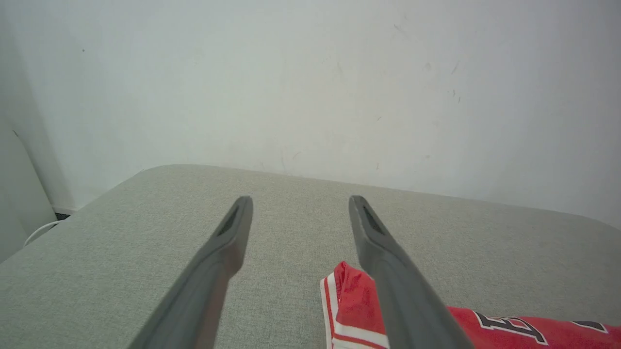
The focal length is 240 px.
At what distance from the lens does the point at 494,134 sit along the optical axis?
0.589 meters

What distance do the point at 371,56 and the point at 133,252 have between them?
0.572m

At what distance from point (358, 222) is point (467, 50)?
2.036 feet

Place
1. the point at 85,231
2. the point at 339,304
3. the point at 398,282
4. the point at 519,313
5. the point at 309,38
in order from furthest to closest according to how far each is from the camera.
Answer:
the point at 309,38 → the point at 85,231 → the point at 519,313 → the point at 339,304 → the point at 398,282

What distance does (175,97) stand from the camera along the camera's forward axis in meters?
0.613

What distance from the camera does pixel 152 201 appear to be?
37.8cm

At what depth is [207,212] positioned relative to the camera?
35.3 centimetres

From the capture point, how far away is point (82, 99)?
636 millimetres

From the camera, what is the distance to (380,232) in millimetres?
85

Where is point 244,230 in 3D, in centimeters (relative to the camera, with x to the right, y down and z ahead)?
(-2.4, 1.7, 8.7)

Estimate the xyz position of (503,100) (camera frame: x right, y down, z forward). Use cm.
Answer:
(46.3, -20.5, 55.1)

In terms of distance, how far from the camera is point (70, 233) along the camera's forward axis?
0.306 metres

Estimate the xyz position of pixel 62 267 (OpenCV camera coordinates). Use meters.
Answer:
(-0.280, 0.093, 0.253)

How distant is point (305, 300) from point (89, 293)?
0.216 metres

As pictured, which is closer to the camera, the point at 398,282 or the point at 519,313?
the point at 398,282

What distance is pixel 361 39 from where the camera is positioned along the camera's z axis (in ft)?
1.701

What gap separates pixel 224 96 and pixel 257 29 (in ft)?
0.583

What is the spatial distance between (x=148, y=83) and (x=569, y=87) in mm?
1035

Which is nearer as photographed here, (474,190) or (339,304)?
(339,304)

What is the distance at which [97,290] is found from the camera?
23.1 centimetres

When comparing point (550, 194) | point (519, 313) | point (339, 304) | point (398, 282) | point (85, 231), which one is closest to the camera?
point (398, 282)

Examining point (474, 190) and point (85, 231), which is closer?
point (85, 231)

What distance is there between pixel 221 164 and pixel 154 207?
1.146 ft
